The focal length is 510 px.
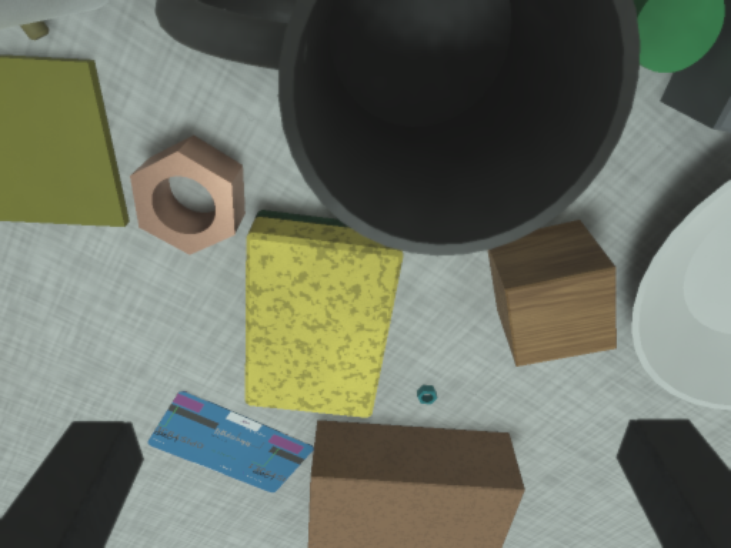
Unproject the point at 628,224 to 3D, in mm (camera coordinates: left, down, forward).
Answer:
(-116, -22, 225)

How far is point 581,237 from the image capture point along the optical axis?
0.211 m

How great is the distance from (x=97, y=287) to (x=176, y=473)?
140 millimetres

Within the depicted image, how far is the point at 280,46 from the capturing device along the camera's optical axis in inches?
4.31

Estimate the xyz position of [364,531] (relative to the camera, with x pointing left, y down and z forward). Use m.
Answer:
(0.000, 0.144, 0.286)

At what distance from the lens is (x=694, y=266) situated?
23.1 centimetres

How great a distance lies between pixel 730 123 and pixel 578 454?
0.698 ft

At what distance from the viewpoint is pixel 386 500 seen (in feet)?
0.886

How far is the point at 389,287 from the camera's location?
0.707ft

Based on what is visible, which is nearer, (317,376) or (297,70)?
(297,70)

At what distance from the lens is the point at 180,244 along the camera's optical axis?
0.690 feet

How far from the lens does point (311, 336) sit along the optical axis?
230mm

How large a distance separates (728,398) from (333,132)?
23.7 cm

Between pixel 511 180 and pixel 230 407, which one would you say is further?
pixel 230 407

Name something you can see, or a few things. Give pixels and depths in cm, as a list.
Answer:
- nut (173,213): 21.4 cm
- mug (436,104): 19.5 cm
- block (554,294): 19.6 cm
- cylinder (677,32): 16.5 cm
- sponge (316,314): 22.4 cm
- tile (56,144): 20.4 cm

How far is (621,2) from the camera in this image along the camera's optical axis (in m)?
0.092

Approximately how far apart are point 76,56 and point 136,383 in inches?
6.61
